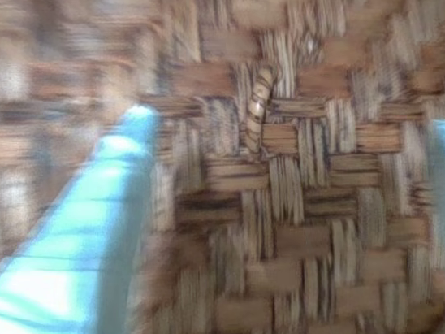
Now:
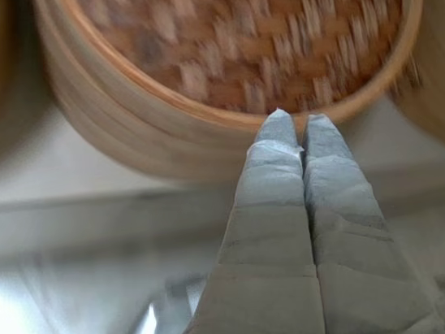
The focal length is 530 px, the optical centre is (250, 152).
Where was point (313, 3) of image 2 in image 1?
[351, 234]
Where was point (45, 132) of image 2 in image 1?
out of view
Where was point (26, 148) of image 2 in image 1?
out of view
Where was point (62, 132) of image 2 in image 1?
out of view
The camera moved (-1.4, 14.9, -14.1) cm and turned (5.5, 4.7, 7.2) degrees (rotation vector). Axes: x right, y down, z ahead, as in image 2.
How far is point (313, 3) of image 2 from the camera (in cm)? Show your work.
Match in image 1: (351, 234)
Lens distortion: small
With the camera's turn undone = (351, 234) rotated by (-5.5, -4.7, -7.2) degrees = (321, 275)
Parallax in y = 275 - 3 = 272 px
Pixels from centre = 275 - 152 = 123 px
Depth = (focal length × move down - pixels from centre × move ahead) / parallax = (530 × 14.9 - 123 × (-14.1)) / 272 = (7897 - (-1734.3)) / 272 = 9631.3 / 272 = 35.4 cm
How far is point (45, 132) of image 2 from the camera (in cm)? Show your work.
Match in image 1: out of view, so can't triangulate
Depth ≈ 44.2 cm
